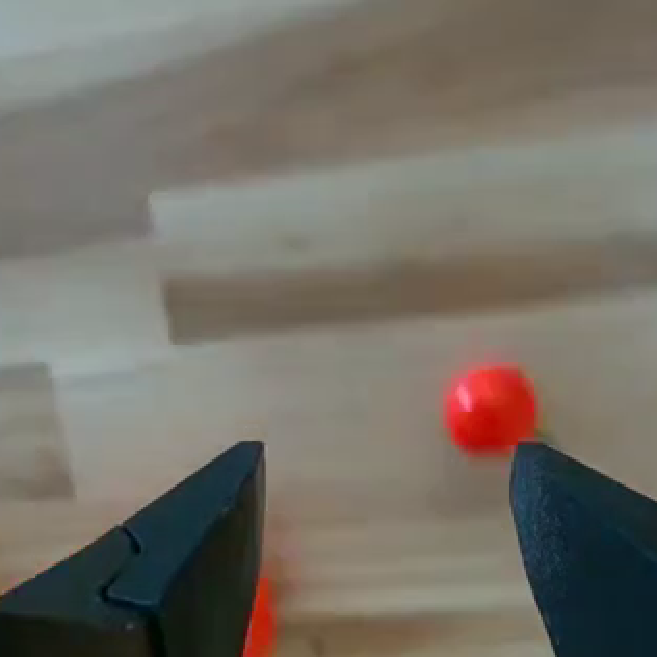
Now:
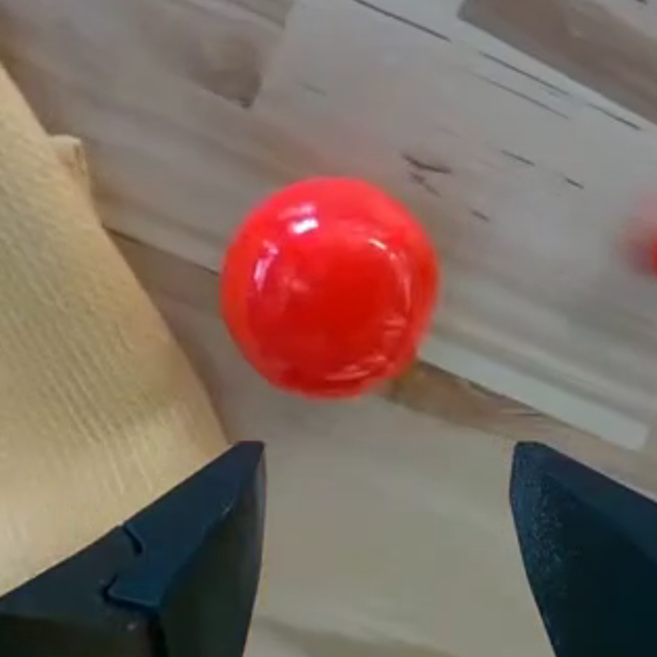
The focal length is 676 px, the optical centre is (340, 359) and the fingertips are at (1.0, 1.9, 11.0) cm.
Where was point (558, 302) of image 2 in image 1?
[407, 512]
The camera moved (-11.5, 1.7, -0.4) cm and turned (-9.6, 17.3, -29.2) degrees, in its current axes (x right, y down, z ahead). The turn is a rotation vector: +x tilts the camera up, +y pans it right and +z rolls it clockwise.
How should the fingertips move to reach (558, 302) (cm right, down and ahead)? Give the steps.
Match in image 1: (407, 512)
Lens distortion: small
Without the rotation = (407, 512) rotated by (9.6, -17.3, 29.2) degrees = (154, 364)
Shift in x = 154 - 558 = -404 px
Pixels from centre = 154 - 340 = -186 px
Depth = (focal length * move right - pixels from centre * move ahead) / shift = (676 * (-11.5) - (-186) * (-0.4)) / (-404) = (-7774 - 74.4) / (-404) = -7848.4 / (-404) = 19.4 cm
Right of the camera = (x - centre x) * depth / focal length = (558 - 340) * 19.4 / 676 = 6.3 cm
Down from the camera = (y - centre y) * depth / focal length = (302 - 359) * 19.4 / 676 = -1.6 cm
From the fingertips = (right, down, depth) - fingertips = (6.3, -1.6, 19.4) - (1.0, 1.9, 11.0) = (5.3, -3.5, 8.4) cm
Between the fingers? no
